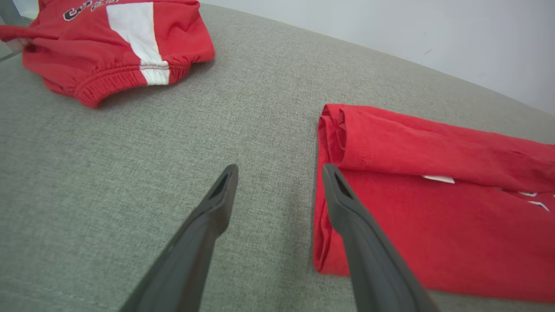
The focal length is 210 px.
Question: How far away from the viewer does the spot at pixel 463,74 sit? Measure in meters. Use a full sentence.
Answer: The camera sees the spot at pixel 463,74 at a depth of 0.547 meters.

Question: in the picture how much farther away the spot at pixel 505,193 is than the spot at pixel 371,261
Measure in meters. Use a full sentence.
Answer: The depth of the spot at pixel 505,193 exceeds that of the spot at pixel 371,261 by 0.098 meters.

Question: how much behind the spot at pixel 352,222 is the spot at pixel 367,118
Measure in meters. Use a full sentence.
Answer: In this image, the spot at pixel 367,118 is behind the spot at pixel 352,222 by roughly 0.076 meters.

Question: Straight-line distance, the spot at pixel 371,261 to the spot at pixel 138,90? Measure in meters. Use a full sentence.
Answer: The Euclidean distance from the spot at pixel 371,261 to the spot at pixel 138,90 measures 0.192 meters.

